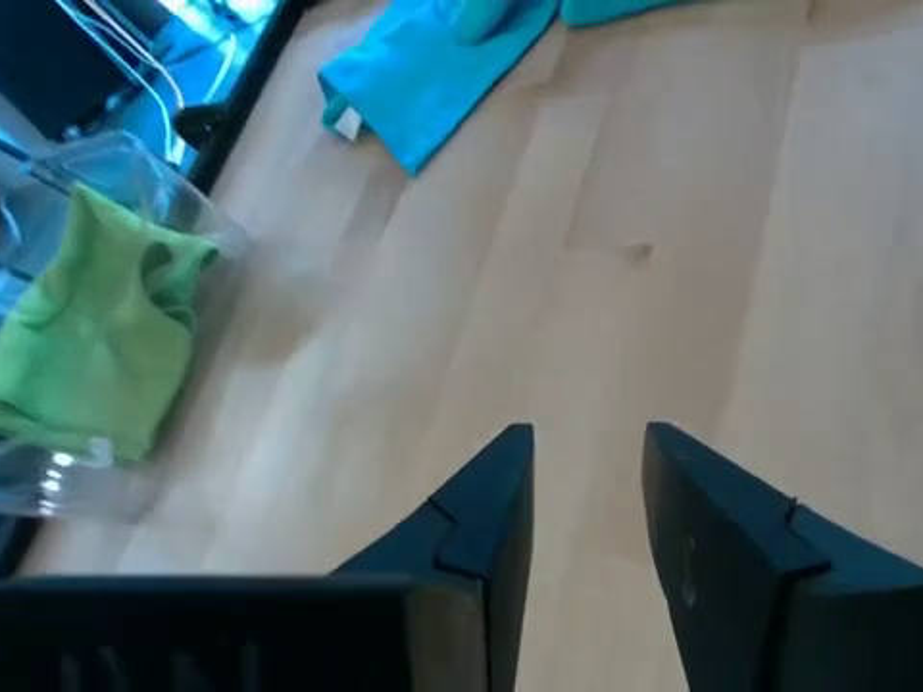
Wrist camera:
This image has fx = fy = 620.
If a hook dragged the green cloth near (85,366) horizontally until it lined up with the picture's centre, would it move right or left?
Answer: Right.
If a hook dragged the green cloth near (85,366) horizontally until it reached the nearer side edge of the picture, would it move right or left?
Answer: Left.
